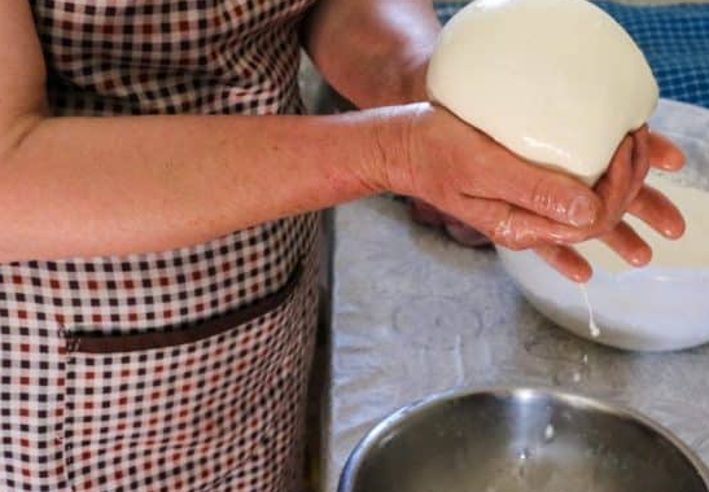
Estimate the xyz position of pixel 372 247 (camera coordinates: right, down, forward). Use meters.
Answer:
(0.02, 0.00, 1.31)

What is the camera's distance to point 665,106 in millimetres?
1314

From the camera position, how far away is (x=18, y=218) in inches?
29.9

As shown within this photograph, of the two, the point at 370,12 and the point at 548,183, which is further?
the point at 370,12

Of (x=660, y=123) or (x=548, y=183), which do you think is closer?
(x=548, y=183)

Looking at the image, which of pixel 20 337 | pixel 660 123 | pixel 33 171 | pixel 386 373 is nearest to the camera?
pixel 33 171

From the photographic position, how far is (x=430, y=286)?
1248 millimetres

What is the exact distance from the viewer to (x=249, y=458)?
3.54 feet

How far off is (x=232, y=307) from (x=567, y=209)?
1.05 ft

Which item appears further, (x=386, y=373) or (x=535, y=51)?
(x=386, y=373)

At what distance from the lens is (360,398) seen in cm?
108

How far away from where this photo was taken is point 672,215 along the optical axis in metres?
0.95

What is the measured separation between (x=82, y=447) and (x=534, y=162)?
1.42 feet

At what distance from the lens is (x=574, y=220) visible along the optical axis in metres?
0.78

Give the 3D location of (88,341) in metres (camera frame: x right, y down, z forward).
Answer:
(-0.20, 0.07, 0.92)

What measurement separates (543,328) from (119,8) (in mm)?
557

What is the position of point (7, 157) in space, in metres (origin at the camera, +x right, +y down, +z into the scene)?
(-0.22, -0.06, 0.75)

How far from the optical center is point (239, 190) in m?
0.78

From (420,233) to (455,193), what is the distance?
0.53m

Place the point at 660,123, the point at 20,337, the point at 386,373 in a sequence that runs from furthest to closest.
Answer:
the point at 660,123 → the point at 386,373 → the point at 20,337

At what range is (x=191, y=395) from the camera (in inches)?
38.8

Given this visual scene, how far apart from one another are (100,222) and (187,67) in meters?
0.19

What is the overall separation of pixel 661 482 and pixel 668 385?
21 cm
